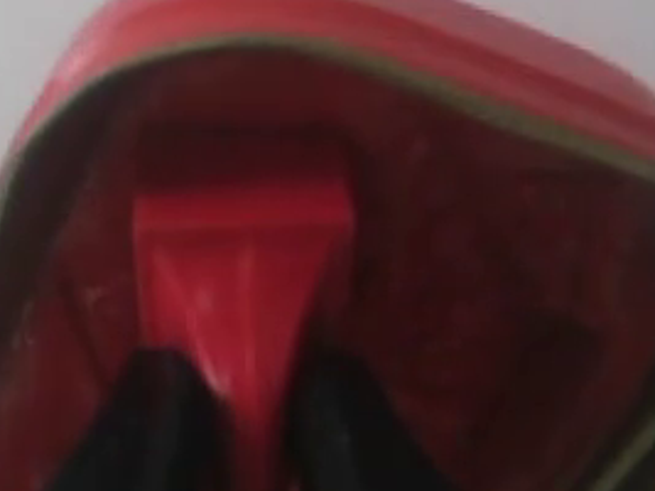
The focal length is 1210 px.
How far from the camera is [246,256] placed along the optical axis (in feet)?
0.36

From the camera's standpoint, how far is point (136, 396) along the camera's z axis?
10.8cm

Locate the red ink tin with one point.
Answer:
(560, 261)

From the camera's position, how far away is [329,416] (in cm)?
10.4

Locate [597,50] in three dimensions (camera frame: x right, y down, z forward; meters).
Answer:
(0.039, -0.029, 0.179)

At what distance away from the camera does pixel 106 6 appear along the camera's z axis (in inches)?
6.73

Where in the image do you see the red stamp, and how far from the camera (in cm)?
[241, 261], 11.1 cm

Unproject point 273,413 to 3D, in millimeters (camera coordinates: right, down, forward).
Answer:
(-5, 15, 107)

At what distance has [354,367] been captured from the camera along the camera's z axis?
11.4cm

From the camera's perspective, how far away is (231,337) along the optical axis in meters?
0.11

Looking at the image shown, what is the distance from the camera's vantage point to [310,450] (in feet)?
0.33

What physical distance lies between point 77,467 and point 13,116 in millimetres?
94

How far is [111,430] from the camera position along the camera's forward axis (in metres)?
0.10
